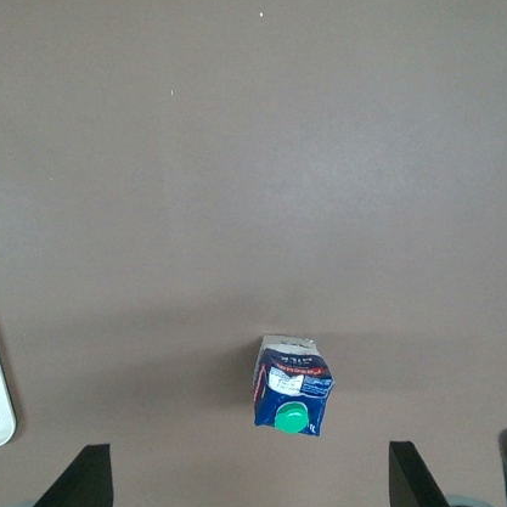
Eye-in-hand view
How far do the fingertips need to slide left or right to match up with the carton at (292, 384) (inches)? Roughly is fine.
Right: 1 in.

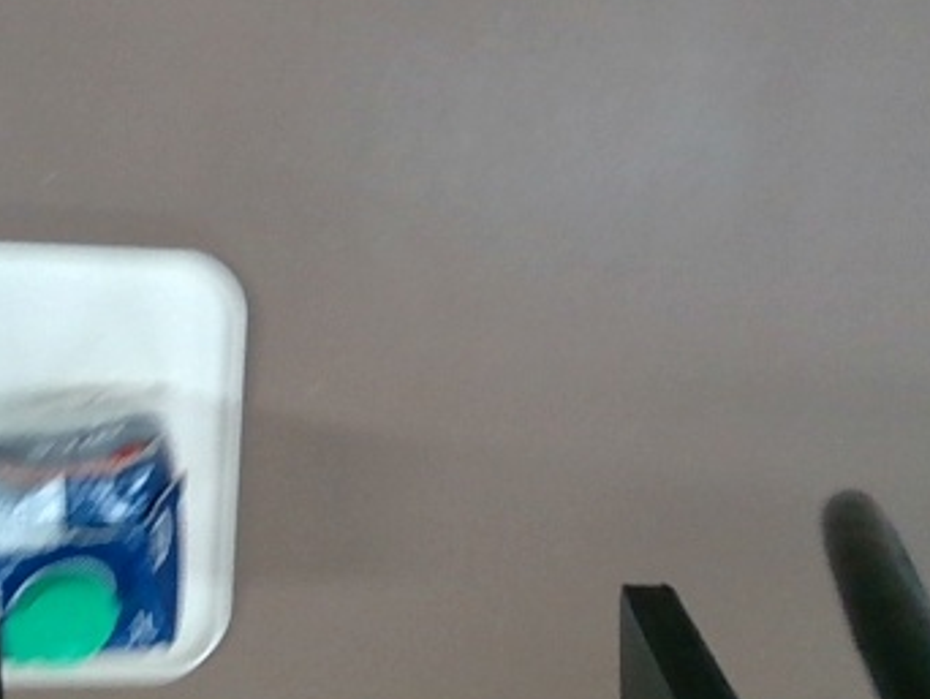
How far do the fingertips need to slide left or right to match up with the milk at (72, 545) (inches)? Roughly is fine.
Left: 3 in.

